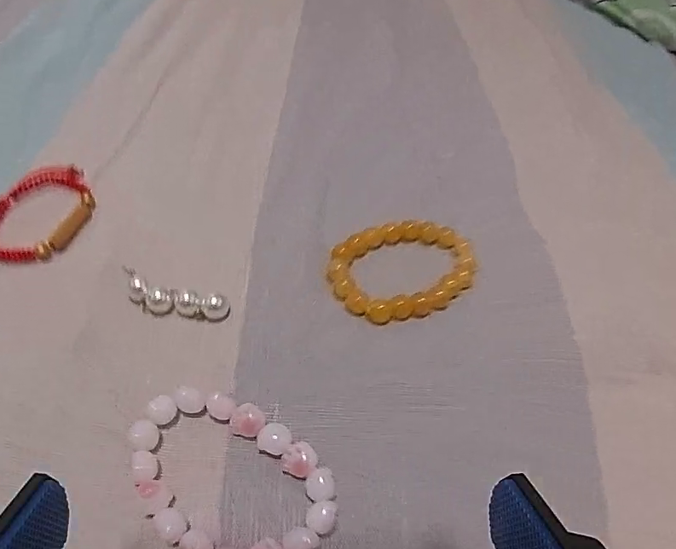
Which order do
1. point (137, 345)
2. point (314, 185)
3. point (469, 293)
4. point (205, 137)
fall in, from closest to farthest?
1. point (137, 345)
2. point (469, 293)
3. point (314, 185)
4. point (205, 137)

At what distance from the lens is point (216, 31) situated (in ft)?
1.322

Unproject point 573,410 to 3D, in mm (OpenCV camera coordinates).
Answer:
(102, 55, 203)

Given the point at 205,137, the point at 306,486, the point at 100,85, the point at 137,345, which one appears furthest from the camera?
the point at 100,85

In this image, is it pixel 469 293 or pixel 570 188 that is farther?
pixel 570 188

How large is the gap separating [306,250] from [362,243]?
26 millimetres

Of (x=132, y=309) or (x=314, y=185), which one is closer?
(x=132, y=309)

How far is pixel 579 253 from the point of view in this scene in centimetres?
26.4

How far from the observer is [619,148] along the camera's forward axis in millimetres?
345

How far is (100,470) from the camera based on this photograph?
16.9cm

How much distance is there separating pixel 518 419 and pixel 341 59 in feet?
0.968

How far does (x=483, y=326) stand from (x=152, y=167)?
0.194m

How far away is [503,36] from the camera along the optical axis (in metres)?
0.450

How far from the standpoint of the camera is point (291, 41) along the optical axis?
396 mm

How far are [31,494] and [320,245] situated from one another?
7.02 inches

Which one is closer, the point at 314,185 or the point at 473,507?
the point at 473,507

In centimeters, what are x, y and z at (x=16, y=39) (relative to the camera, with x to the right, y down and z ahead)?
(-30.1, -24.0, 40.5)

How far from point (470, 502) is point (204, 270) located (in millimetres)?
149

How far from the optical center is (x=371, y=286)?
0.765 ft

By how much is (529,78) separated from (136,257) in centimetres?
34.0

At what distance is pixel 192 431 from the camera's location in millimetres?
183

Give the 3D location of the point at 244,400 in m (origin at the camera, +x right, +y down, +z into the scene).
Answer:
(-0.035, 0.047, 0.193)

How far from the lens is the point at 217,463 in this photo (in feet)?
0.579
